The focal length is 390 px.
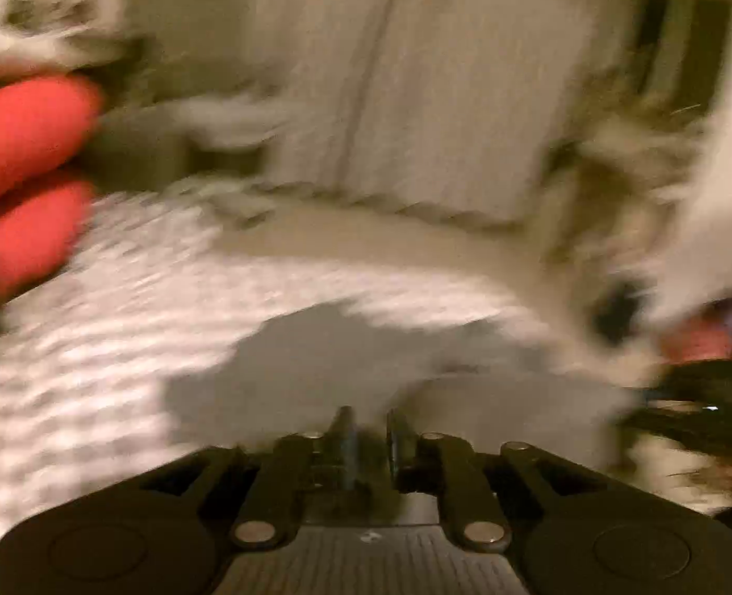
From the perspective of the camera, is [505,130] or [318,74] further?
[505,130]

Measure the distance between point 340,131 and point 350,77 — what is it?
0.282 metres

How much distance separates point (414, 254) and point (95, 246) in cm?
143.5

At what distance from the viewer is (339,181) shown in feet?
6.345

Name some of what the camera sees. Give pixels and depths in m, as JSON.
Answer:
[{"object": "checked bed cover", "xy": [78, 381], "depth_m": 0.265}, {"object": "grey sweatshirt", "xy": [323, 360], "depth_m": 0.378}]

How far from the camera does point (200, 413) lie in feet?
0.930

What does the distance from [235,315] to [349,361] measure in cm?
13.4

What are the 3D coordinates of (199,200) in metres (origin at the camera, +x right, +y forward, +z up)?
(-0.669, 1.443, 0.400)

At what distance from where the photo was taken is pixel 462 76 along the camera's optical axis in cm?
176.4

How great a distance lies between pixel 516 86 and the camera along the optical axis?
186.1 centimetres

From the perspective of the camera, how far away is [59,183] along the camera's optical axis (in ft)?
1.300

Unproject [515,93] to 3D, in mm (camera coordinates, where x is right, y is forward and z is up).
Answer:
(833, 1883, 1167)

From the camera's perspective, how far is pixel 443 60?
169.5cm

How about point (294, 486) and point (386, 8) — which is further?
point (386, 8)

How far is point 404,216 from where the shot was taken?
2.161 m

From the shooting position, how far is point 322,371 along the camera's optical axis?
363 mm

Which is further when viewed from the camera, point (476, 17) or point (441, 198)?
point (441, 198)

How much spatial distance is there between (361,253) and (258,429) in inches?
53.46
